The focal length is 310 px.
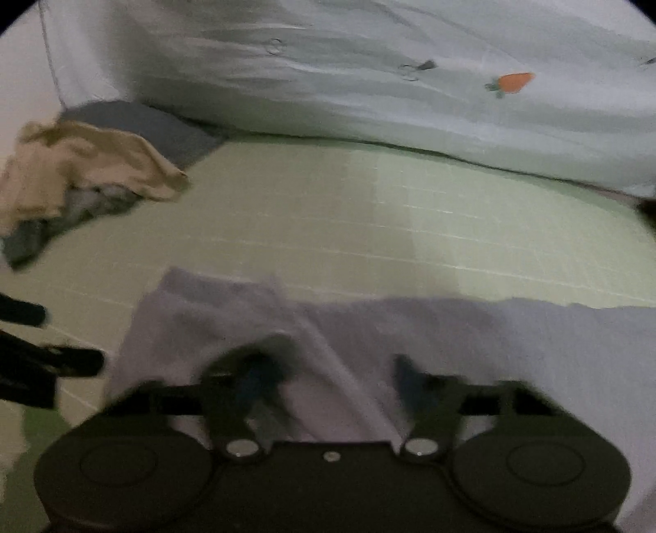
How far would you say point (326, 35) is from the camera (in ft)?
0.924

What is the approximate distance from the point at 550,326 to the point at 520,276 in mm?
67

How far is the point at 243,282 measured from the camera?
0.803ft

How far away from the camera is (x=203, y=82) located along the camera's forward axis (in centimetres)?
36.1

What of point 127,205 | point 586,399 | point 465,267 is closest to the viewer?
point 586,399

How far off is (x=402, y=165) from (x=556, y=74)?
0.866ft

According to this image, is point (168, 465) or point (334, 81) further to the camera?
point (334, 81)

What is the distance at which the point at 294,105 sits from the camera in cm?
37.8

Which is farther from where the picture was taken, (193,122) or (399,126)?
(193,122)

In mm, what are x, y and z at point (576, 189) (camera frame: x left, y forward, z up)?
(-428, 405, 167)

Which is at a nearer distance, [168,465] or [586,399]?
[168,465]

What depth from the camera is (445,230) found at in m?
0.295

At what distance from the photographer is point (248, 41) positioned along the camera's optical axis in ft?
0.981

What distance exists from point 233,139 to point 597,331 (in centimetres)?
56.2

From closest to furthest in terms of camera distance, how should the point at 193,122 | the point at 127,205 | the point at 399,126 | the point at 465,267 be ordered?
the point at 465,267 < the point at 127,205 < the point at 399,126 < the point at 193,122

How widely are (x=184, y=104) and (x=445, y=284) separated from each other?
487mm

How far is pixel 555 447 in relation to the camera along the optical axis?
0.045 m

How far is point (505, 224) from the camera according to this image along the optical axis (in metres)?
0.310

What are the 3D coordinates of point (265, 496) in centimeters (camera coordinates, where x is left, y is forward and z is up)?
(1.2, 4.1, -3.6)

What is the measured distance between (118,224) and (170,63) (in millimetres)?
272

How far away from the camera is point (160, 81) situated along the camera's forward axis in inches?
14.42

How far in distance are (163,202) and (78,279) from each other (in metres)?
0.144

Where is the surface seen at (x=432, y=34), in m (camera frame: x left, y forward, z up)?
(-0.113, 0.258, 0.292)
